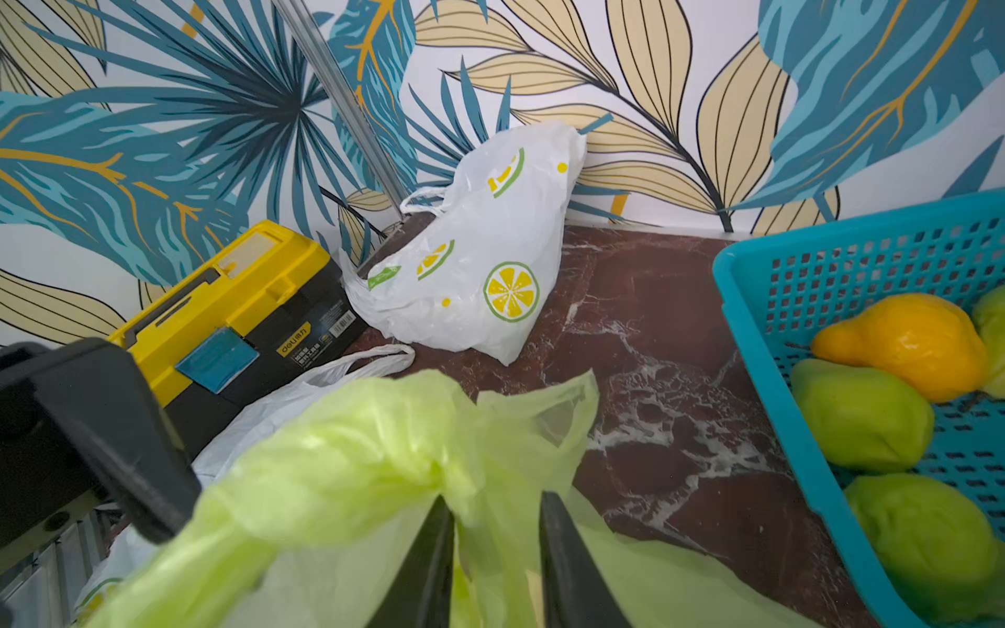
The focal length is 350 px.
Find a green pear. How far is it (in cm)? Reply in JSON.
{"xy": [870, 419], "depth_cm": 23.4}
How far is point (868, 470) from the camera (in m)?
0.25
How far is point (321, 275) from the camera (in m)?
0.50
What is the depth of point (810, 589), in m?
0.24
